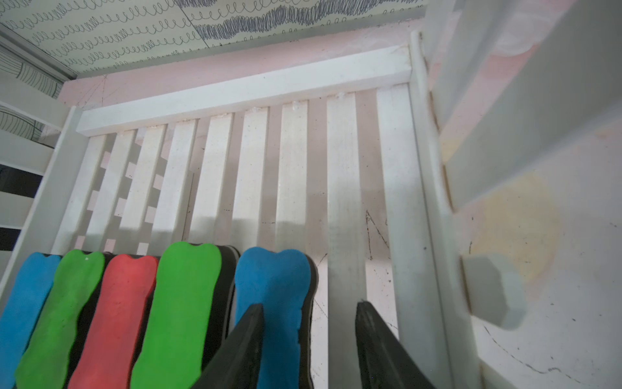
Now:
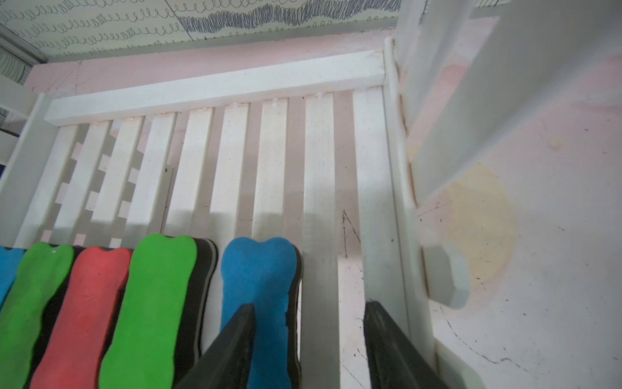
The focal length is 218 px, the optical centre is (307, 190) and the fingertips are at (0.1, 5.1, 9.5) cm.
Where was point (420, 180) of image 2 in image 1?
[458, 184]
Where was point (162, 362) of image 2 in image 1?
[190, 371]
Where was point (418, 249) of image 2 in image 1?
[456, 259]
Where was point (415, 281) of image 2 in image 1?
[454, 295]
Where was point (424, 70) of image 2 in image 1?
[462, 64]
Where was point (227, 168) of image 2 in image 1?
[248, 173]
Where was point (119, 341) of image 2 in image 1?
[148, 349]
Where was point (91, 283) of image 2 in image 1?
[121, 290]
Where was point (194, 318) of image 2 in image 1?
[220, 328]
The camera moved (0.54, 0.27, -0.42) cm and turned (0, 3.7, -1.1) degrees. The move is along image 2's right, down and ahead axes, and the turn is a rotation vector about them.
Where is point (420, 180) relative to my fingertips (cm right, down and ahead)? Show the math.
Same point in image 1: (458, 184)
Lens distortion: small
Without the rotation = (458, 184) rotated by (0, -3.7, 1.1) degrees = (438, 187)
Shift in x = 438 - 420 = 18 px
Pixels from centre = 438 - 307 = 131 px
Depth = (focal length * move right - pixels from centre * move ahead) / shift = (218 * 0.54 - 131 * (-0.42)) / 18 = (117.72 - (-55.02)) / 18 = 172.74 / 18 = 9.6 cm
Right of the camera = (x - centre x) * depth / focal length = (420 - 307) * 9.6 / 218 = 5.0 cm
Down from the camera = (y - centre y) * depth / focal length = (180 - 190) * 9.6 / 218 = -0.4 cm
Offset = (right, down, depth) - fingertips = (5.0, -0.4, 9.6) - (0.1, 5.1, 9.5) = (4.9, -5.5, 0.1) cm
Would closing now pinch that exact spot? no
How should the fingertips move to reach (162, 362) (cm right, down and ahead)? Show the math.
Same point in image 1: (190, 371)
Lens distortion: small
Without the rotation = (190, 371) rotated by (0, -3.7, 1.1) degrees = (168, 375)
Shift in y = 375 - 362 = 13 px
Pixels from centre = 375 - 190 = 185 px
Depth = (focal length * move down - pixels from centre * move ahead) / shift = (218 * 0.27 - 185 * (-0.42)) / 13 = (58.86 - (-77.7)) / 13 = 136.56 / 13 = 10.5 cm
Right of the camera: about -7.0 cm
Down from the camera: about 7.8 cm
Offset = (right, down, depth) - fingertips = (-7.0, 7.8, 10.5) - (0.1, 5.1, 9.5) = (-7.1, 2.7, 1.0) cm
Would closing now pinch that exact spot? no
